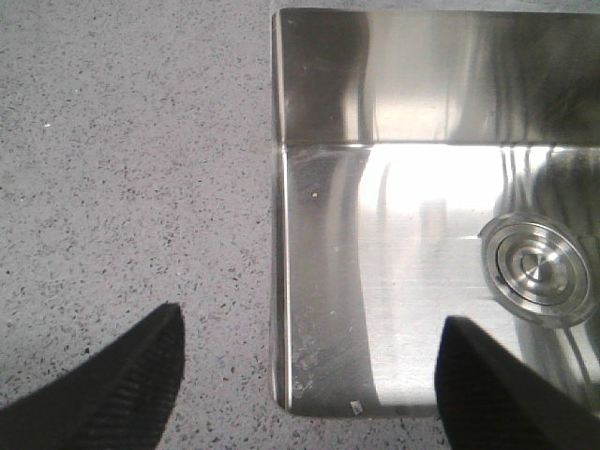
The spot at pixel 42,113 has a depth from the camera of 32.1 centimeters.
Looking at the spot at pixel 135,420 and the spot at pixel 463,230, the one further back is the spot at pixel 463,230.
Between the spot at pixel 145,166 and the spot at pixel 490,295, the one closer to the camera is the spot at pixel 145,166.
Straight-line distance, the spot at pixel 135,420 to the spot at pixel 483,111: 53.9 centimeters.
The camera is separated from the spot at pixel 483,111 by 53.8 centimeters.
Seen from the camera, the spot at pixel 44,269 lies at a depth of 26.4 centimeters.
